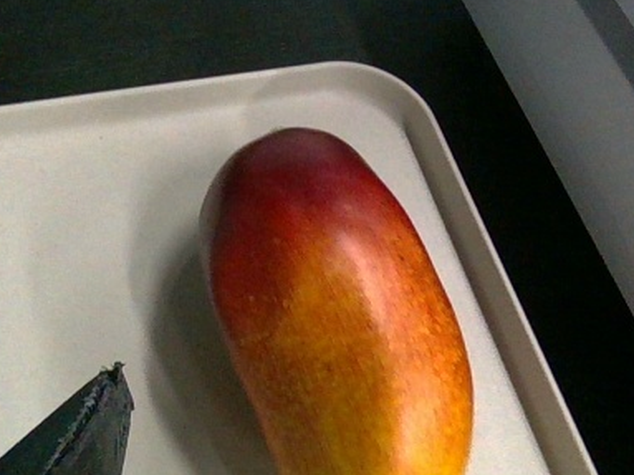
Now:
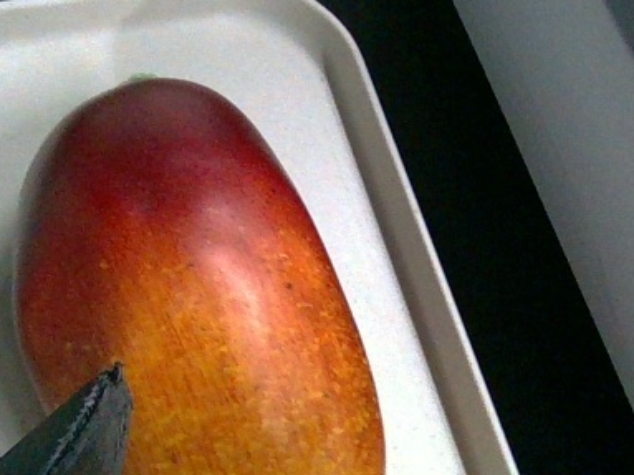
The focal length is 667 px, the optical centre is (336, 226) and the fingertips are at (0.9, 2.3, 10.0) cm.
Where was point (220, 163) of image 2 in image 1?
[348, 177]
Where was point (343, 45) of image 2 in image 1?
[418, 108]
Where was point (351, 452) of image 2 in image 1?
[451, 375]
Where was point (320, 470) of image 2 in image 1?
[430, 382]
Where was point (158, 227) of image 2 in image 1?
[311, 217]
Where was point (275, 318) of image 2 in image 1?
[394, 277]
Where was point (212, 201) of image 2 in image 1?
[346, 200]
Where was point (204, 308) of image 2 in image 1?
[347, 268]
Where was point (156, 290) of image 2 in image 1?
[314, 256]
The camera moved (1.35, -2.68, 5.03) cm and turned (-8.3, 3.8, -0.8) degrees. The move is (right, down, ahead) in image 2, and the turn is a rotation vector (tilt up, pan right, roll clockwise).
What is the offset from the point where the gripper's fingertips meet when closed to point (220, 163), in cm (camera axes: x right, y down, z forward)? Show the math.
In image 1: (348, 177)
Lens distortion: small
With the camera's turn undone = (348, 177) rotated by (8.3, -3.8, 0.8) degrees = (305, 78)
Shift in x = 305 - 220 = 85 px
Pixels from centre = 305 - 336 = -31 px
Depth = (focal length * move right - pixels from centre * move ahead) / shift = (667 * 1.35 - (-31) * 5.03) / 85 = (900.45 - (-155.93)) / 85 = 1056.38 / 85 = 12.4 cm
Right of the camera = (x - centre x) * depth / focal length = (220 - 336) * 12.4 / 667 = -2.2 cm
Down from the camera = (y - centre y) * depth / focal length = (163 - 226) * 12.4 / 667 = -1.2 cm
From the fingertips = (right, down, depth) - fingertips = (-2.2, -1.2, 12.4) - (0.9, 2.3, 10.0) = (-3.1, -3.5, 2.4) cm
Would closing now pinch that exact spot? no
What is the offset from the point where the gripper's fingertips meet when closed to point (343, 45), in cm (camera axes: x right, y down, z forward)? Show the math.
In image 1: (418, 108)
Lens distortion: small
With the camera's turn undone = (418, 108) rotated by (8.3, -3.8, 0.8) degrees = (378, 7)
Shift in y = 7 - 45 = -38 px
Pixels from centre = 7 - 226 = -219 px
Depth = (focal length * move down - pixels from centre * move ahead) / shift = (667 * (-2.68) - (-219) * 5.03) / (-38) = (-1787.56 - (-1101.57)) / (-38) = -685.99 / (-38) = 18.1 cm
Right of the camera = (x - centre x) * depth / focal length = (343 - 336) * 18.1 / 667 = 0.2 cm
Down from the camera = (y - centre y) * depth / focal length = (45 - 226) * 18.1 / 667 = -4.9 cm
From the fingertips = (right, down, depth) - fingertips = (0.2, -4.9, 18.1) - (0.9, 2.3, 10.0) = (-0.7, -7.2, 8.1) cm
Would closing now pinch that exact spot? no
